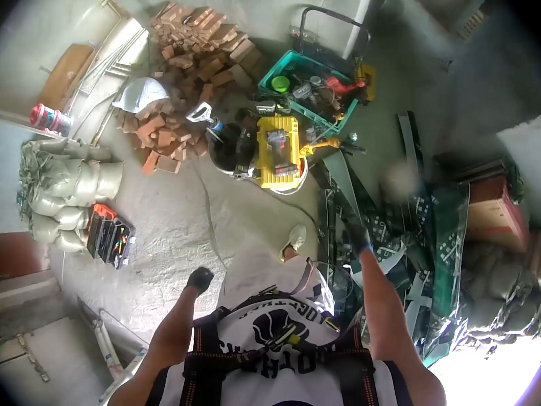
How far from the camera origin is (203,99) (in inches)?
54.95

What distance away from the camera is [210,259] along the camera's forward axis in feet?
4.84

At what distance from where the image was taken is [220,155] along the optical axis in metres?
1.22

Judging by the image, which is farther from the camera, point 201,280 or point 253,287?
point 201,280

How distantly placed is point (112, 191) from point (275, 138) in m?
1.54

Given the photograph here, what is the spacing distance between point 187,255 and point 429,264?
1749 millimetres

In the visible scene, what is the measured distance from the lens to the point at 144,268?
1517mm

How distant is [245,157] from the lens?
109.5 centimetres

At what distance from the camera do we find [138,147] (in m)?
1.50

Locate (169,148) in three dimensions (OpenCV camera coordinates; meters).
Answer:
(-0.755, -0.414, 1.395)

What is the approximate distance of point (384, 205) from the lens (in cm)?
133.0

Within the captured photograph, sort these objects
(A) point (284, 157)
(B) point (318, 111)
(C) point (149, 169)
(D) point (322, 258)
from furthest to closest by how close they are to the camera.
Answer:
(C) point (149, 169) > (D) point (322, 258) > (B) point (318, 111) > (A) point (284, 157)

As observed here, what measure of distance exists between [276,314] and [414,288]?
50.07 inches

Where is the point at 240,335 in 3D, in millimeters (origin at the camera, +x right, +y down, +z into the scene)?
(-44, 199, 264)

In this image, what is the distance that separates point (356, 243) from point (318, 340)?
3.844 ft

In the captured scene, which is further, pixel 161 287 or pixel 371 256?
pixel 161 287

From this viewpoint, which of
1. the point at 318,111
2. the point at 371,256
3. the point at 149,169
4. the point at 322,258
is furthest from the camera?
the point at 149,169

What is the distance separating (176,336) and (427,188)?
1519 millimetres

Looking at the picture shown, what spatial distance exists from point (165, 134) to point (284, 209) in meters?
1.04

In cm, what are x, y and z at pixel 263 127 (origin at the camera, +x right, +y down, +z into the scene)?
(-3.3, -38.0, 99.5)

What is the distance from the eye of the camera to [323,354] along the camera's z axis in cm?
21.7

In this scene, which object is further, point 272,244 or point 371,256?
point 272,244

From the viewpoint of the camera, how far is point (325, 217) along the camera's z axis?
1.39 m
